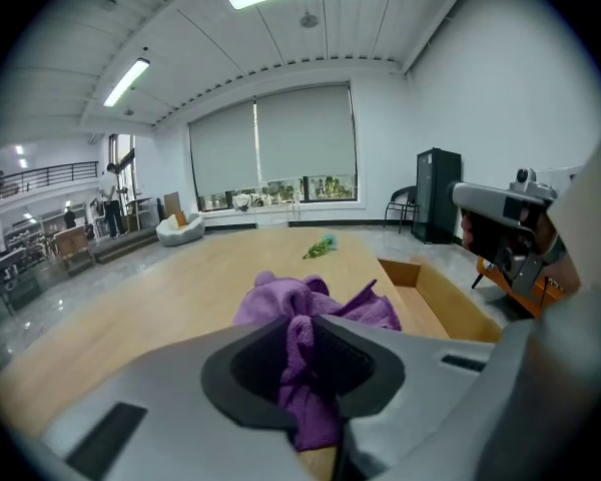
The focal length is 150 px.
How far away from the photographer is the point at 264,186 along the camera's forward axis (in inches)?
109.33

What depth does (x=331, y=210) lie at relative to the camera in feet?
8.229

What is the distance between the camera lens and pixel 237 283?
20.5 centimetres

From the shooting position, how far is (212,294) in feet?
0.585

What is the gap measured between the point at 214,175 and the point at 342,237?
342.4 cm

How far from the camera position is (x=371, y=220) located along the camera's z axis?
2.465 m

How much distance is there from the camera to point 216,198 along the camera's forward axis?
10.105 feet

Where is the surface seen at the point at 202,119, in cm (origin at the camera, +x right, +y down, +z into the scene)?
(-211.9, -265.8, 244.6)

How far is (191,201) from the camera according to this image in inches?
116.73

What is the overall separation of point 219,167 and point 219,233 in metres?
1.413

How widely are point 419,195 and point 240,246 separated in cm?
213.0

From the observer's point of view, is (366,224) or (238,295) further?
(366,224)

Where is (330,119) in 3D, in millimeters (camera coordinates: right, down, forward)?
(508, -2071, 2180)

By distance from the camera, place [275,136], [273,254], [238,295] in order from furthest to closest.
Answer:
1. [275,136]
2. [273,254]
3. [238,295]

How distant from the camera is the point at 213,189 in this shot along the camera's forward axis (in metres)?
2.964

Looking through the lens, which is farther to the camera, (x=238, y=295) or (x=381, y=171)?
(x=381, y=171)

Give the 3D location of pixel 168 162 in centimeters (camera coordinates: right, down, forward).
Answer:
(-307.1, -184.1, 264.5)

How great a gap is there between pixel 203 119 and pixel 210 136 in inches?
19.61

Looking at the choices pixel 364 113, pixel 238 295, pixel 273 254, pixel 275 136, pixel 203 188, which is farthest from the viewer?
pixel 203 188

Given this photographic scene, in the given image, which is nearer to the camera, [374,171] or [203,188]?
[374,171]

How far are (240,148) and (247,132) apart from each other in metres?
0.337

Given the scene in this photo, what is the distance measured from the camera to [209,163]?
2.772 m

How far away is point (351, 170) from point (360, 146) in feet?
1.406
